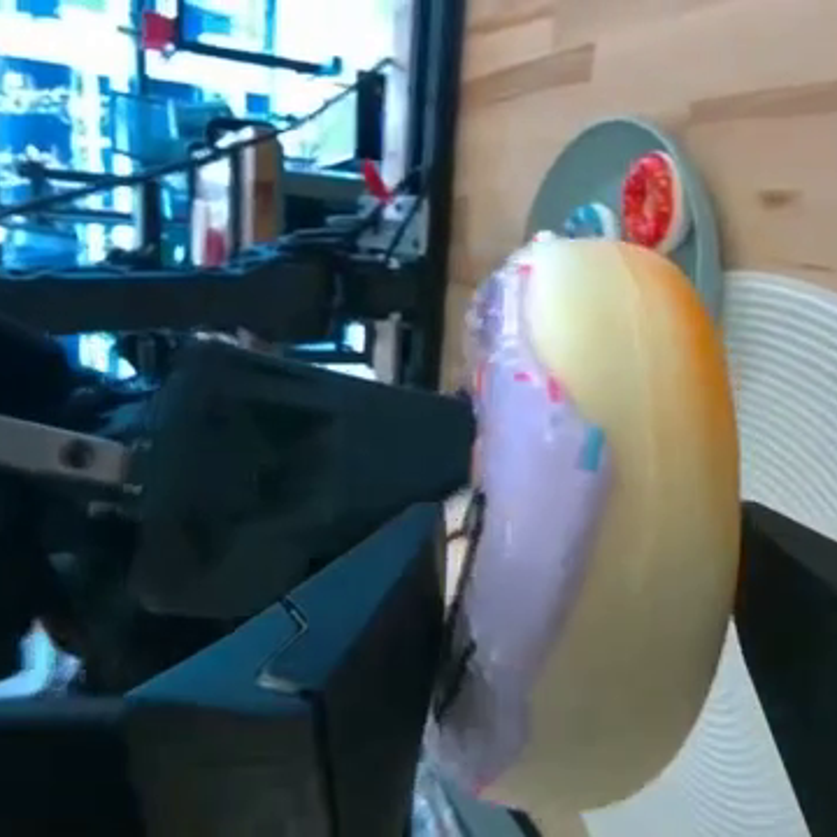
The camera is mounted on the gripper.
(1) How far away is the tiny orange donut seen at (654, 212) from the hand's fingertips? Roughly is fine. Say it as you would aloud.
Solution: two hundred ninety-five millimetres
